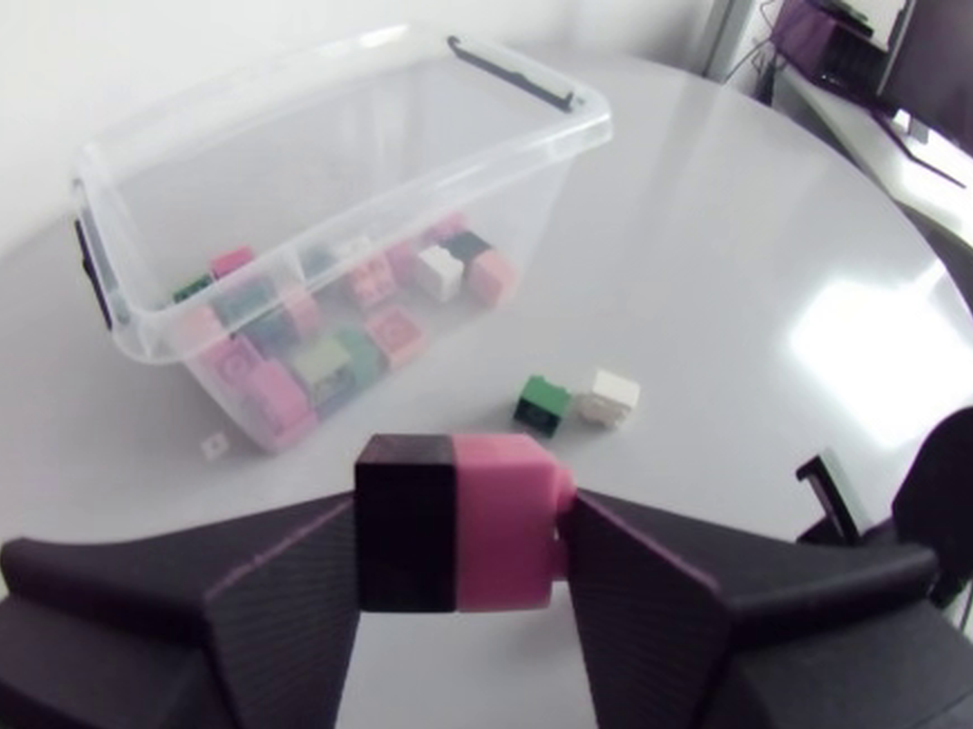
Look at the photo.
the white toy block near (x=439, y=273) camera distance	28.9cm
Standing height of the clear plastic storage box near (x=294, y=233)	17.7cm
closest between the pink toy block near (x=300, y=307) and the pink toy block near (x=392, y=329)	The pink toy block near (x=300, y=307)
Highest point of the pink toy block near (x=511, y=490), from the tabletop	21.9cm
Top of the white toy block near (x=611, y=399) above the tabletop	3.2cm
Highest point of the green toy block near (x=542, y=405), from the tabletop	3.2cm
